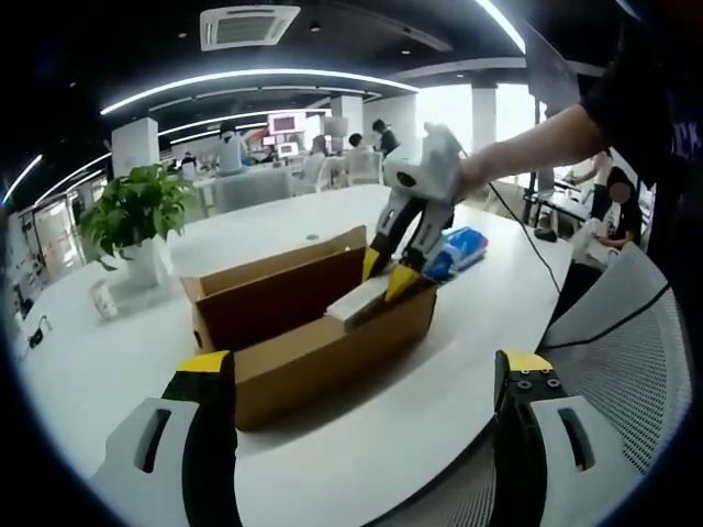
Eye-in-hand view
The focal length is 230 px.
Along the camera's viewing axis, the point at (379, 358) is 0.26 meters out.
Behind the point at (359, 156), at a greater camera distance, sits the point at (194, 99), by 0.45 meters.
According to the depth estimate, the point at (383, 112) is 5.81 meters from the camera.
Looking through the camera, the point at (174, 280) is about 0.45 meters away.
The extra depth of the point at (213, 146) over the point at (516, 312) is 4.52 meters.
